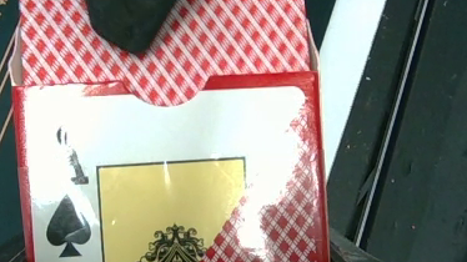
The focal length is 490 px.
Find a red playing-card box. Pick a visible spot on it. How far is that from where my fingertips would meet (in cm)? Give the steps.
Where the fingertips would meet: pixel (190, 223), depth ≈ 14.9 cm
Red playing-card box: pixel (172, 166), depth ≈ 10.1 cm
Ahead = object depth - fingertip depth = 10.1 - 14.9 = -4.8 cm
Right of the fingertips ≈ -0.2 cm
Down from the fingertips ≈ -1.7 cm
Straight-line distance = sqrt(ahead^2 + right^2 + down^2) = sqrt((-4.8)^2 + (-0.2)^2 + (-1.7)^2) = 5.1 cm
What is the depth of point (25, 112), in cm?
10.1
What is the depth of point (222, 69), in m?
0.10
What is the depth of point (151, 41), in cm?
10.3
